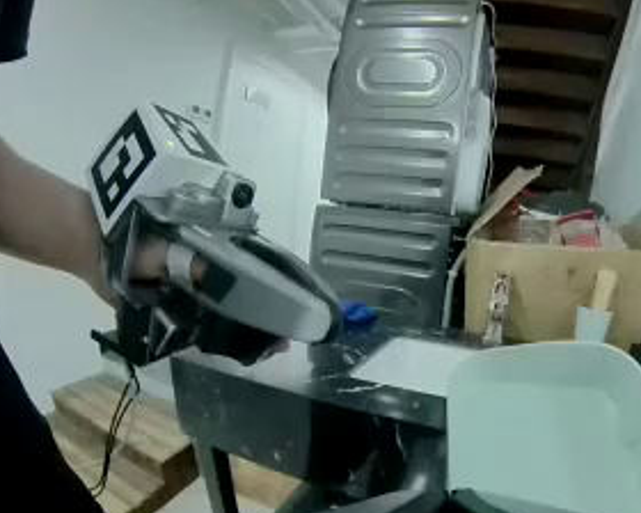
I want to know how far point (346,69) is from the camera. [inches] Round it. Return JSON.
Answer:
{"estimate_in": 47}
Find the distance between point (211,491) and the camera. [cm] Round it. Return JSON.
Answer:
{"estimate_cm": 61}
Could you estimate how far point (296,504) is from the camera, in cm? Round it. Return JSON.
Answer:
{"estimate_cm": 81}
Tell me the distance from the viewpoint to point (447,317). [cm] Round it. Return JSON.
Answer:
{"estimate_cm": 105}
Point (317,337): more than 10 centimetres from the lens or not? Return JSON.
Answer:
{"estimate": true}
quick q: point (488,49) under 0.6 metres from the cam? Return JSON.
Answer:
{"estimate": false}
